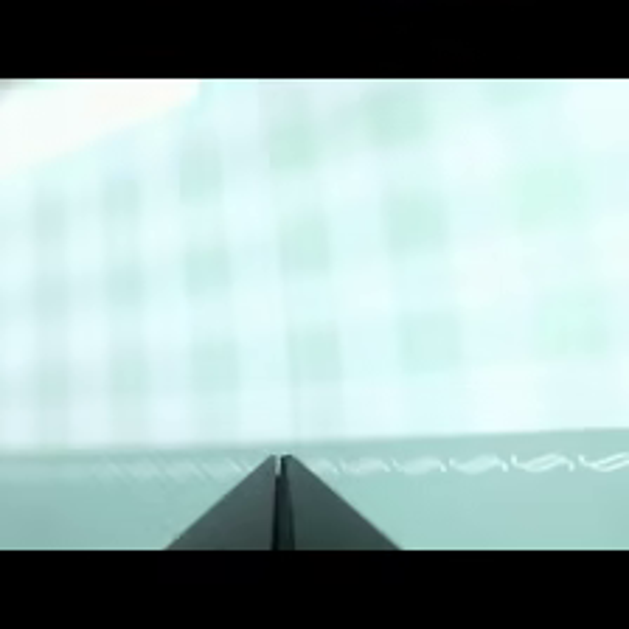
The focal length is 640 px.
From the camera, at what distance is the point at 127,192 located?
21.02 inches

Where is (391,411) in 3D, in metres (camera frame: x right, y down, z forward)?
(0.078, 0.041, 0.422)

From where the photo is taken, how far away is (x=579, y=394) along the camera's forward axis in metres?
0.371

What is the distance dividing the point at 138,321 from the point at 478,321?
0.872 ft

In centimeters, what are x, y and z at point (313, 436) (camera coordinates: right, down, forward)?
(2.8, 6.1, 44.7)

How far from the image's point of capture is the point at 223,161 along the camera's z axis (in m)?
0.492

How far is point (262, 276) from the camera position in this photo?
1.552ft

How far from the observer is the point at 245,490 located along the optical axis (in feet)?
0.536

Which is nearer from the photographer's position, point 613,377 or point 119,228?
point 613,377

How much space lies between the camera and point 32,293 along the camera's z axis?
578 millimetres

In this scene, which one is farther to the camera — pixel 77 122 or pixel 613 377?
pixel 77 122

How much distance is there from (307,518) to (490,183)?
12.45 inches

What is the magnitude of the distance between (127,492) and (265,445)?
0.134 metres

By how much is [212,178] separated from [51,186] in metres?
0.169

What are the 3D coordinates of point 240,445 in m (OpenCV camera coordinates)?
(-0.024, 0.070, 0.471)

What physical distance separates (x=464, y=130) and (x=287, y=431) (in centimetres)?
23.1

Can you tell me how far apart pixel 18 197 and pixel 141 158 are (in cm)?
14.1

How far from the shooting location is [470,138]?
40.6 centimetres

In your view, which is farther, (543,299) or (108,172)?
(108,172)

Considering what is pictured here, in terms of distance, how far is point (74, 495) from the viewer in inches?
21.50

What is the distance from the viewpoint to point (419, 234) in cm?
42.1
